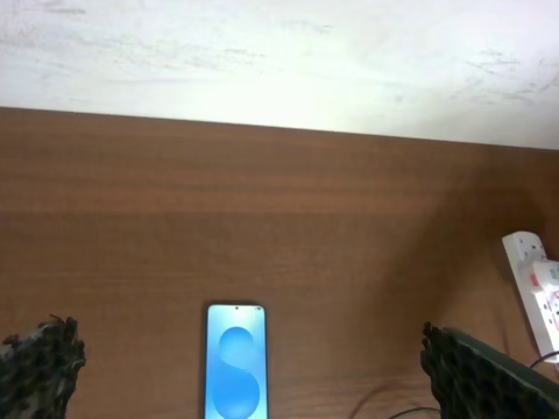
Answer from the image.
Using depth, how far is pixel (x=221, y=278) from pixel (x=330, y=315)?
About 15.7 cm.
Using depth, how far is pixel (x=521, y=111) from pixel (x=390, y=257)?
About 35.8 cm.
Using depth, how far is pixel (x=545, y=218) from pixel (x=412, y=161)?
About 29.4 cm.
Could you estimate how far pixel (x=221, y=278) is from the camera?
About 49.2 cm.
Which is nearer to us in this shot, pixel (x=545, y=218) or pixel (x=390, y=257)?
Pixel (x=390, y=257).
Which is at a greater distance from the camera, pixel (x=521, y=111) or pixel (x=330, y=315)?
Pixel (x=521, y=111).
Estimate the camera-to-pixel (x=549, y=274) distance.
About 60.1 cm.
